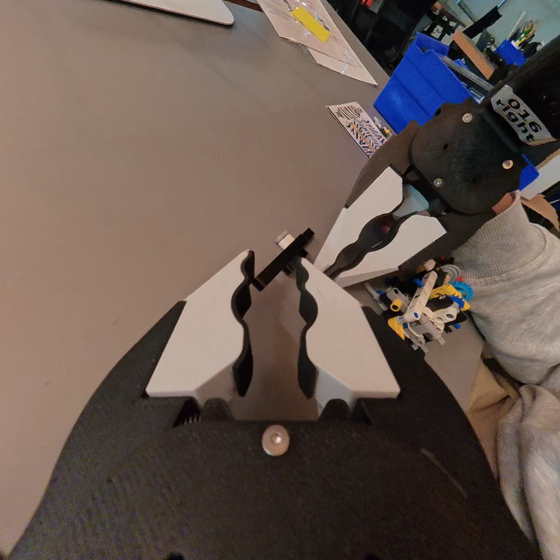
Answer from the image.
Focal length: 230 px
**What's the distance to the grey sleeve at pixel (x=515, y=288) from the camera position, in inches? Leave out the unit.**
9.8

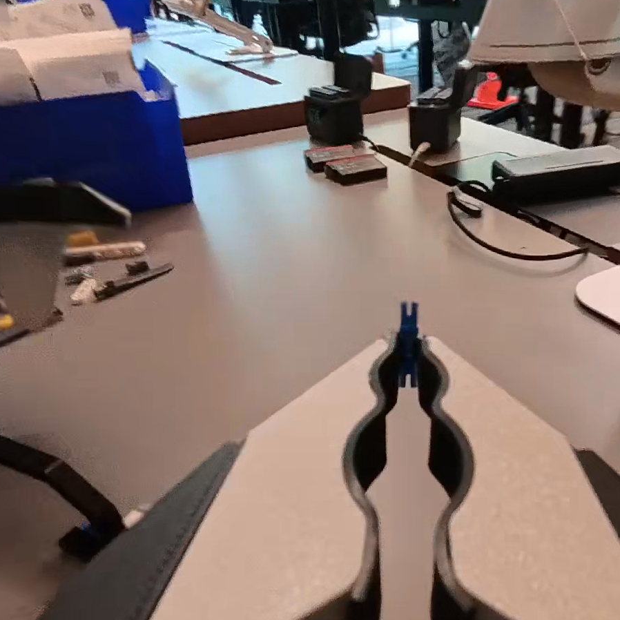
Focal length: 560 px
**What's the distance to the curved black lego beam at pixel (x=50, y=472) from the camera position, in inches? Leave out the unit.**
8.6

